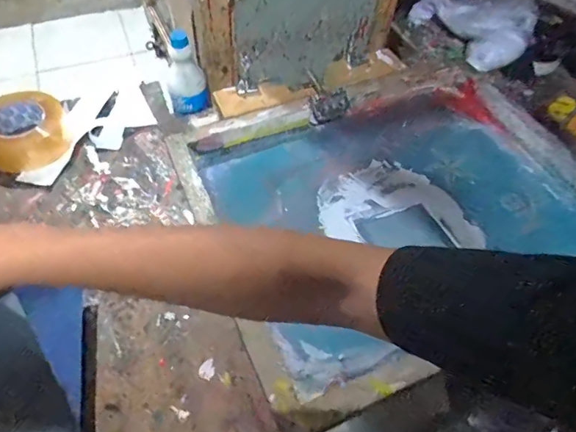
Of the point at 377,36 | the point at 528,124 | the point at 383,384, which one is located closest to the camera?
the point at 383,384

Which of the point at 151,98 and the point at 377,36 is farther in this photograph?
the point at 377,36

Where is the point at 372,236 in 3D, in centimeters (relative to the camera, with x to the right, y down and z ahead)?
(11.3, 2.7, 58.6)

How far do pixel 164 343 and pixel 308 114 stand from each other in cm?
39.9

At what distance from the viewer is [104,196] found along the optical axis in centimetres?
61.2

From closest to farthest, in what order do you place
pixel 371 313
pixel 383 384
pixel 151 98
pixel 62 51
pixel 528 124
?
pixel 371 313
pixel 383 384
pixel 528 124
pixel 151 98
pixel 62 51

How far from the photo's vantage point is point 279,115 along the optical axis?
68.6 cm

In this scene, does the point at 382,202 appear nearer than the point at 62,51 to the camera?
Yes

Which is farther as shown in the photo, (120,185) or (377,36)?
(377,36)

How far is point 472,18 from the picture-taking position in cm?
74.0

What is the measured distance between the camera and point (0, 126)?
654 mm

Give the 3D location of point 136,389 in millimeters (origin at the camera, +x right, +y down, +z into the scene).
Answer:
(-167, 192, 469)

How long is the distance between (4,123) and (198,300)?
1.771 feet

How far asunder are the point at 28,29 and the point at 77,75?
371 millimetres

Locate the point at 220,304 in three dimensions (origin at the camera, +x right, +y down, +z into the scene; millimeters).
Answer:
(-52, 68, 331)

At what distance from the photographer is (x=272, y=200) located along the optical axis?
0.618m

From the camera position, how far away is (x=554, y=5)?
26.80 inches

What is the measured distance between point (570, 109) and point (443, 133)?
6.76 inches

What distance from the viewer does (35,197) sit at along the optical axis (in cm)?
60.6

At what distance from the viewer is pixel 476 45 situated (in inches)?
29.47

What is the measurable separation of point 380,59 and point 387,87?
4.8cm

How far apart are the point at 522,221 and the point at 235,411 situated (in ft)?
1.484

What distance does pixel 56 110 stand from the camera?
2.113ft
